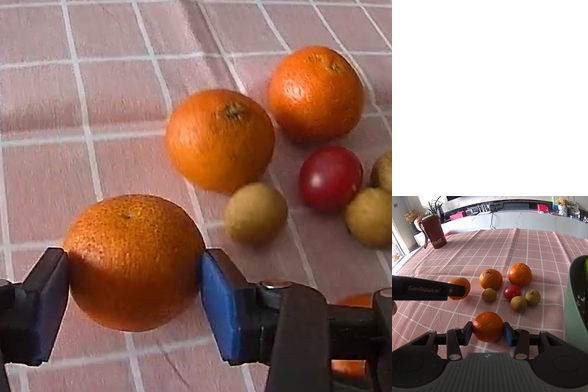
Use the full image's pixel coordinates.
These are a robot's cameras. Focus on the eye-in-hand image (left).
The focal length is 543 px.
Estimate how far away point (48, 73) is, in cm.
24.7
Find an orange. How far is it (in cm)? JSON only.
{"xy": [134, 262], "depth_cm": 13.4}
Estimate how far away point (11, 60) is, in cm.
24.9
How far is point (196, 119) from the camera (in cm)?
20.5
